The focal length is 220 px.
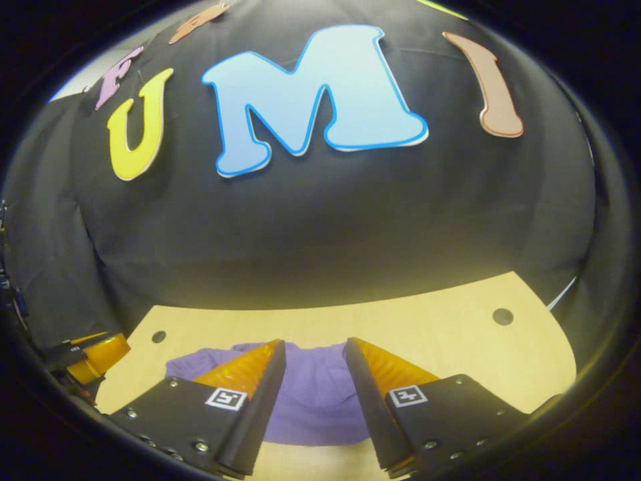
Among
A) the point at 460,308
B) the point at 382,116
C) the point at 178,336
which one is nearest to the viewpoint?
the point at 382,116

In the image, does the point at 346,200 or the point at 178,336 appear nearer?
the point at 346,200

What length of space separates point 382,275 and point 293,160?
315 mm

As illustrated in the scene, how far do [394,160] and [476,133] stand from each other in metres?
0.188

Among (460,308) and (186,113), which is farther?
(460,308)

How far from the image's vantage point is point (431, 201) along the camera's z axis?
34.8 centimetres

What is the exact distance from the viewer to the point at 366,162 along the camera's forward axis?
1.053ft

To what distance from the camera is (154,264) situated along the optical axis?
0.492 m

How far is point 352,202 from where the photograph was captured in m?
0.360

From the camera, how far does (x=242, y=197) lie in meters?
0.371

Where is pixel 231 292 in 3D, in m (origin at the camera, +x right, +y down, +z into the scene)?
(-0.231, 0.154, 0.508)

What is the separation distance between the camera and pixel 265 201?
37.1cm

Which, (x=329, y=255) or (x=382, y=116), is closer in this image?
(x=382, y=116)

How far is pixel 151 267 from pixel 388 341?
0.671 metres

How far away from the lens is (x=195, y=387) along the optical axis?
5.8 cm

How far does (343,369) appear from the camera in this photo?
0.307 m

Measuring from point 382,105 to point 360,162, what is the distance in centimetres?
11.7

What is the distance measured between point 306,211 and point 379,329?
0.301 m

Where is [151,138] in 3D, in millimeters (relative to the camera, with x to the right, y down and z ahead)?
(-376, -265, 317)

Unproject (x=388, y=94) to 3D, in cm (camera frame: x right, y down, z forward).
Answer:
(10.8, -25.8, 24.9)

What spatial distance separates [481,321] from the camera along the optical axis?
325 mm

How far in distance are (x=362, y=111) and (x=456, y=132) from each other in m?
0.172

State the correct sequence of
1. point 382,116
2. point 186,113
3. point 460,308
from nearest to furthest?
point 382,116 → point 186,113 → point 460,308
